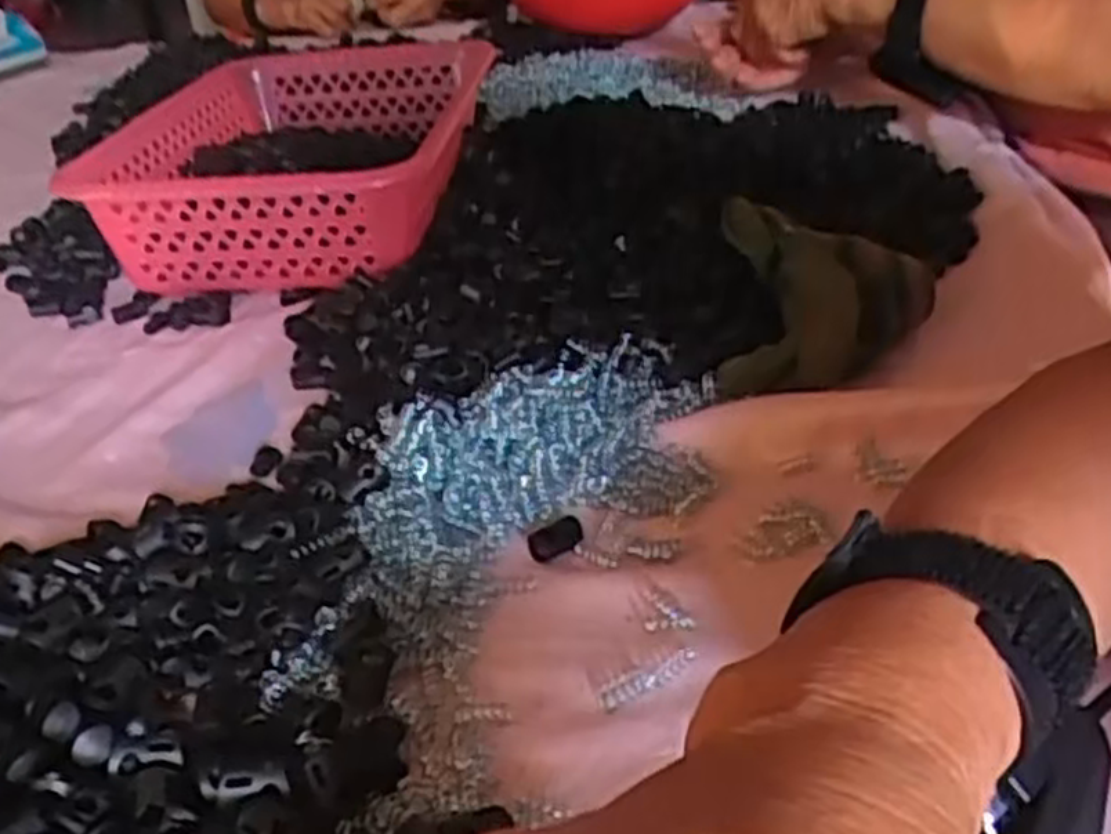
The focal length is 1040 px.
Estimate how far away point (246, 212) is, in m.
0.64
